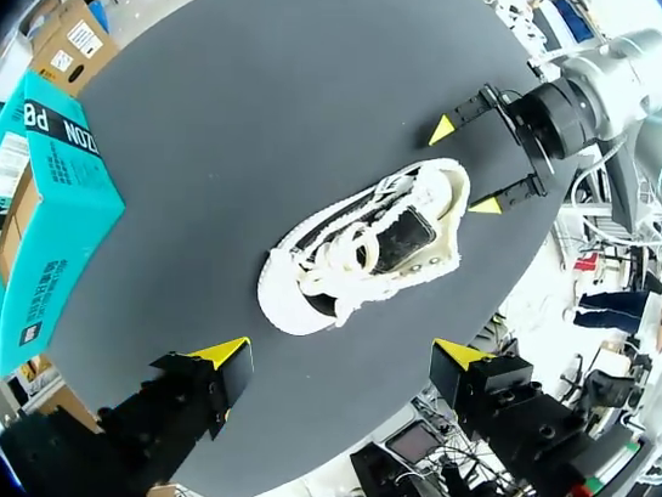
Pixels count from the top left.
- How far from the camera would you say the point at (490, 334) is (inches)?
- 38 inches
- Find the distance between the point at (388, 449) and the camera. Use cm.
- 82 centimeters
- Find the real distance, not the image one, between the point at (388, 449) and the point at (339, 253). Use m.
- 1.06 meters
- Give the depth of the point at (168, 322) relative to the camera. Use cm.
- 25 centimeters
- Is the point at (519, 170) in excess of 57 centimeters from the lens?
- no
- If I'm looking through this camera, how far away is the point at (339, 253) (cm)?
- 20 centimeters
